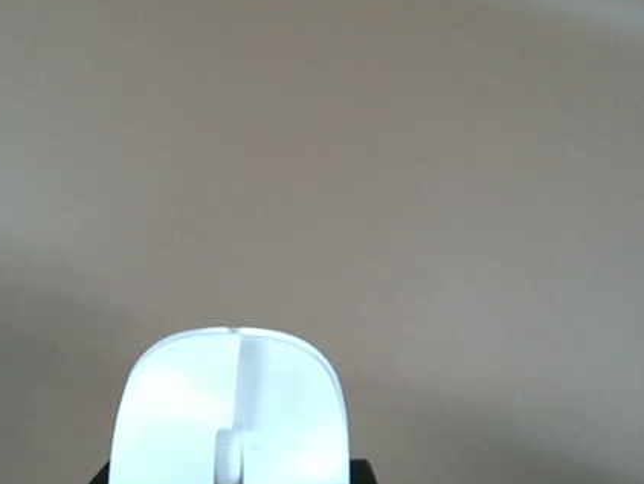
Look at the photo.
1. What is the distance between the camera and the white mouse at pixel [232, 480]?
Roughly 12.7 centimeters.
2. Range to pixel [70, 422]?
That's 30.3 centimeters.
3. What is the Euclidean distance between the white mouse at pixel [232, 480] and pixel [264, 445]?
I'd say 1.0 centimeters.
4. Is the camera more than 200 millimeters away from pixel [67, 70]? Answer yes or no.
Yes.
